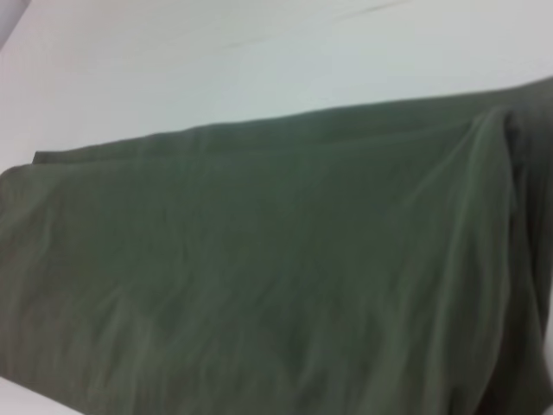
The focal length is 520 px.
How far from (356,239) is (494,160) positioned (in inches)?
3.38

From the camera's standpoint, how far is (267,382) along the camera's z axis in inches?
11.45

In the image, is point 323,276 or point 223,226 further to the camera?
point 223,226

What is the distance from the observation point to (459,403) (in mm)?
235

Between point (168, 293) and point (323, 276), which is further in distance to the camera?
point (168, 293)

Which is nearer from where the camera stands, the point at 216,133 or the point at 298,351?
the point at 298,351

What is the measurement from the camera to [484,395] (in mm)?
232

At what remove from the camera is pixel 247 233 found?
0.357m

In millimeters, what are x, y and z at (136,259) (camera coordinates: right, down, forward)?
(-112, 39, 408)

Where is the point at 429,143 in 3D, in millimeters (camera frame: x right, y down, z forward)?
(88, -39, 312)

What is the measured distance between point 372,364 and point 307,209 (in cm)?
11.1

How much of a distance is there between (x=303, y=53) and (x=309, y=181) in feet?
0.430

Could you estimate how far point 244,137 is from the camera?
0.411 metres

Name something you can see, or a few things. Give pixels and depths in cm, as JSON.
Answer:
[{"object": "shirt", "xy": [260, 260], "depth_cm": 33.8}]

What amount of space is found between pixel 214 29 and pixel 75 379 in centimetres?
34.1

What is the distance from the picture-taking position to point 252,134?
0.408m

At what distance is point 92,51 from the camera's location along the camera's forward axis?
66.5 centimetres

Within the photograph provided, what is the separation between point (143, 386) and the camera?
338mm
